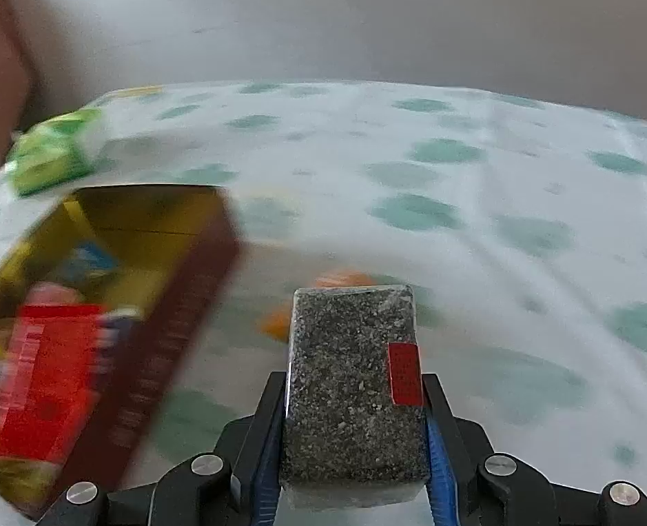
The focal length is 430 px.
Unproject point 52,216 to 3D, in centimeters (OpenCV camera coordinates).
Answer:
(-23.8, -4.1, 31.7)

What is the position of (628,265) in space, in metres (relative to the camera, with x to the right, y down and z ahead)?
(0.213, 0.000, 0.242)

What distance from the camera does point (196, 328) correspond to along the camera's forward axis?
0.258m

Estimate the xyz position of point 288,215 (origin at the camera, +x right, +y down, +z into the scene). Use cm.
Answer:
(-2.8, -3.7, 33.3)

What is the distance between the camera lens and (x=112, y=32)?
1.456 metres

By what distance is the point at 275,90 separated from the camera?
562 mm

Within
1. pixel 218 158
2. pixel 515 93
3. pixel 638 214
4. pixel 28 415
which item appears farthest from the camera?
pixel 515 93

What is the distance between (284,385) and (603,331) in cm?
20.3

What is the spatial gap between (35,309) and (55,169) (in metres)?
0.302

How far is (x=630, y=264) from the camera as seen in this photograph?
9.57 inches

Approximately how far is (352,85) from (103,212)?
35.9 cm

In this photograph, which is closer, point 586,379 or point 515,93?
point 586,379

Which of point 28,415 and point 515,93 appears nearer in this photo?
point 28,415

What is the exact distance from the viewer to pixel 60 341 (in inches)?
8.66

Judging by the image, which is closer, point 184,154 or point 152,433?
point 152,433

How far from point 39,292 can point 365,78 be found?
1.135m

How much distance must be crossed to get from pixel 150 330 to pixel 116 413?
4.9cm

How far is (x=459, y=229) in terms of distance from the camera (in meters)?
0.294

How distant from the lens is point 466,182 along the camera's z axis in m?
0.335

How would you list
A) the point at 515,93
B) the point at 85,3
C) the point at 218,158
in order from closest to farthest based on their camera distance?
the point at 218,158 → the point at 515,93 → the point at 85,3

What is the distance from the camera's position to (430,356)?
0.221 metres

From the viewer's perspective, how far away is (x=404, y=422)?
96 millimetres

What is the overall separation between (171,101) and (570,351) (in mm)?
639
